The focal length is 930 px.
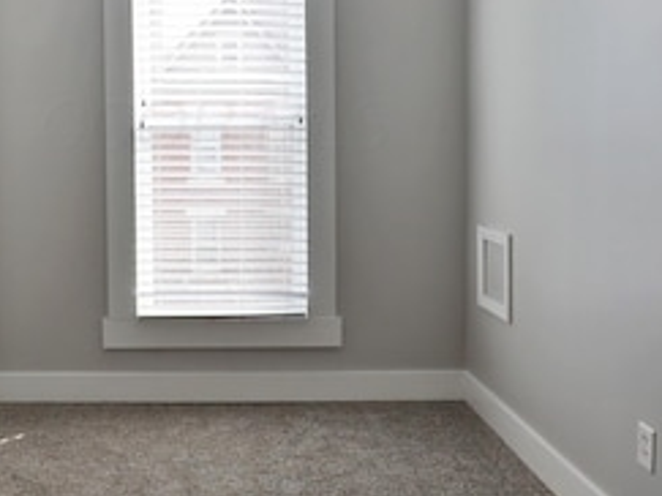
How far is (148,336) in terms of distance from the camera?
4.25 metres

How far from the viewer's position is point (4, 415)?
4013 mm

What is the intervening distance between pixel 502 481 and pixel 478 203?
49.0 inches

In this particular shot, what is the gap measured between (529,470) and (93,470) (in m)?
1.58

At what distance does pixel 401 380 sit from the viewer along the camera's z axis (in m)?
4.44

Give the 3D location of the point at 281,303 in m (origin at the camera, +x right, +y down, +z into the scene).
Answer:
(-0.24, 0.25, 4.30)

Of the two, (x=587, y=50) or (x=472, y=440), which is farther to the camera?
(x=472, y=440)

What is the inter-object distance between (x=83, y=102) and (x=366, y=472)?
199cm

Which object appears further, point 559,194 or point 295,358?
point 295,358

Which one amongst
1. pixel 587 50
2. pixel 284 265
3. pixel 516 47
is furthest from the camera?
pixel 284 265

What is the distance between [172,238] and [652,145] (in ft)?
7.36

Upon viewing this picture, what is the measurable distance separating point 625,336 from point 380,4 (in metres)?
2.03

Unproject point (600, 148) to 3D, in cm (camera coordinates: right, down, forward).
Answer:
(82, -32, 295)

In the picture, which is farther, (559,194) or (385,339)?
(385,339)

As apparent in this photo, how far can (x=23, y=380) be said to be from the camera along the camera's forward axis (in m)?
4.19

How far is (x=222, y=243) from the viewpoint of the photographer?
13.9ft

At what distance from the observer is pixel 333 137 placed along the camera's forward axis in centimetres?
423

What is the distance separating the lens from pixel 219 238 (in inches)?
166

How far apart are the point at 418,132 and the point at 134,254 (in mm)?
1420

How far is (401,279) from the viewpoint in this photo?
4409 millimetres

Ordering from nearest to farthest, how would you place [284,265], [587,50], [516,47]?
[587,50]
[516,47]
[284,265]

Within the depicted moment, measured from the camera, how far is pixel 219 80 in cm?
412

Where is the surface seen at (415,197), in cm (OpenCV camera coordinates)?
(38, -24, 437)
